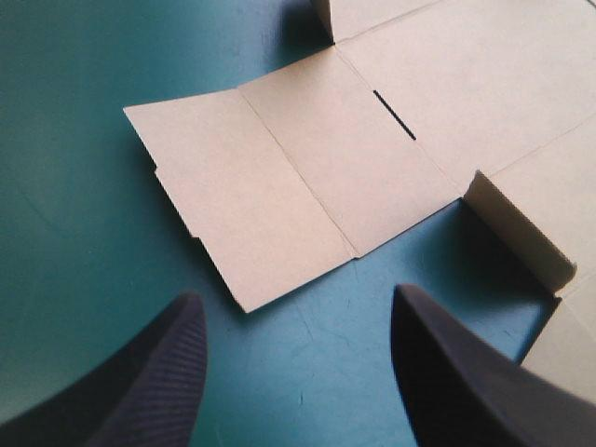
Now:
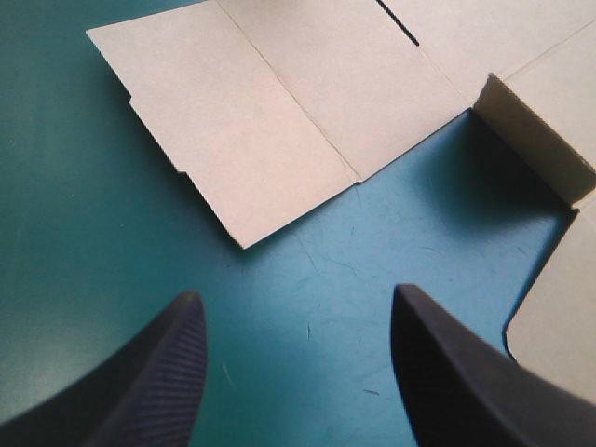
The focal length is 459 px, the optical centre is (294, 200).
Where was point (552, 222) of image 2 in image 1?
[536, 308]
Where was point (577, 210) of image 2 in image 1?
[560, 299]
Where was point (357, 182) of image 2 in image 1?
[355, 258]
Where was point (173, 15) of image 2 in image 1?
[200, 99]
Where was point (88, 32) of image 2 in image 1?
[125, 109]
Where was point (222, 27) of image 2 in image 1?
[241, 112]
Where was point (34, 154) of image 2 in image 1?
[61, 212]
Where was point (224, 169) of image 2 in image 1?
[234, 237]
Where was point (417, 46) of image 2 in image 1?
[414, 140]
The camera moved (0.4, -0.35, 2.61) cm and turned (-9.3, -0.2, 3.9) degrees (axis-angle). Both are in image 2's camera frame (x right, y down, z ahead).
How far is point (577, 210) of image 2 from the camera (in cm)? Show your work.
Same point in image 1: (560, 299)
Lens distortion: small
Corrected for the turn = (560, 299) rotated by (9.3, 0.2, -3.9) degrees = (561, 205)
Disparity in x = 561 - 577 = -16 px
Pixels from centre = 561 - 294 = 267 px
Depth = (focal length · move right - pixels from centre · move ahead) / disparity = (459 · 0.4 - 267 · 2.61) / (-16) = (183.6 - 696.87) / (-16) = -513.27 / (-16) = 32.1 cm
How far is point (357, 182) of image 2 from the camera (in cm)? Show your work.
Same point in image 1: (355, 258)
Lens distortion: small
Corrected for the turn = (355, 258) rotated by (9.3, 0.2, -3.9) degrees = (357, 179)
Disparity in y = 179 - 182 = -3 px, too small to triangulate
Estimated depth ≈ 31.5 cm
